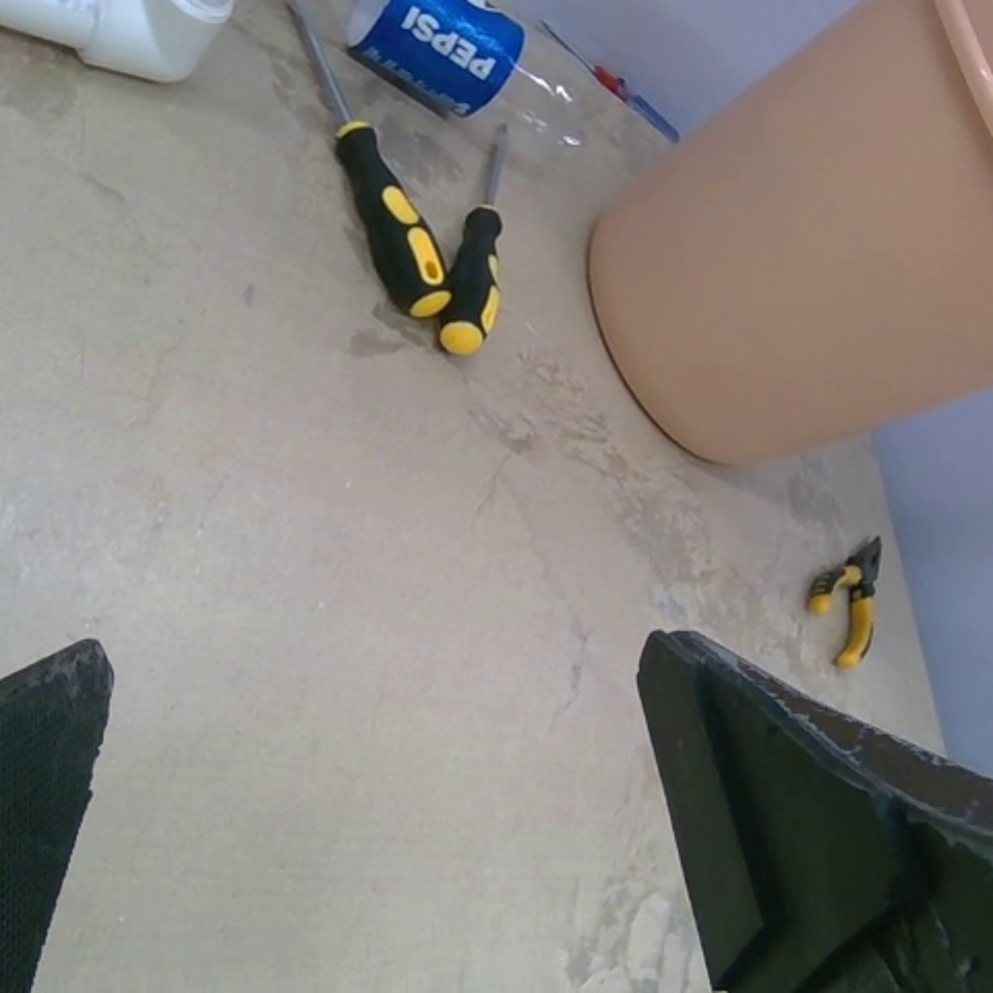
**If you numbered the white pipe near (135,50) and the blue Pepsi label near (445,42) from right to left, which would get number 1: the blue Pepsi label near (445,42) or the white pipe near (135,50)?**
the blue Pepsi label

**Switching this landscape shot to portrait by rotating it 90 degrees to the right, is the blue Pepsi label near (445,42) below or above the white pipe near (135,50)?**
below

